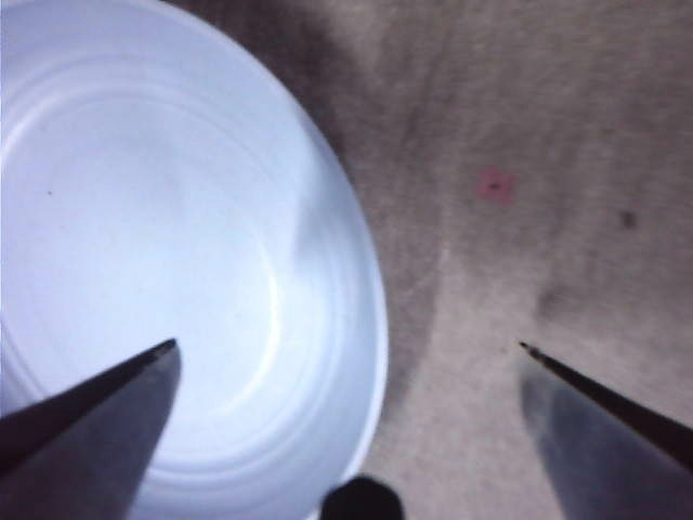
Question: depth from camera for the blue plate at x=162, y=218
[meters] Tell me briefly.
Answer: Along the camera's viewing axis, the blue plate at x=162, y=218 is 0.183 m out.

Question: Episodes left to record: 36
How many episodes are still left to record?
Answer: 36 episodes

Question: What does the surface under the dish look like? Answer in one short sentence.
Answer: It is a brownish-grey surface with a few small marks on it.

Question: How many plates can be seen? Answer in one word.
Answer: One

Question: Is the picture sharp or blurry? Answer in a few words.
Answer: Somewhat blurry

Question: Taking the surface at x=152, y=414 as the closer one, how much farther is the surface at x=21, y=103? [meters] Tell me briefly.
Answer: The difference in camera distance, the surface at x=21, y=103 minus the surface at x=152, y=414, is 0.076 m.

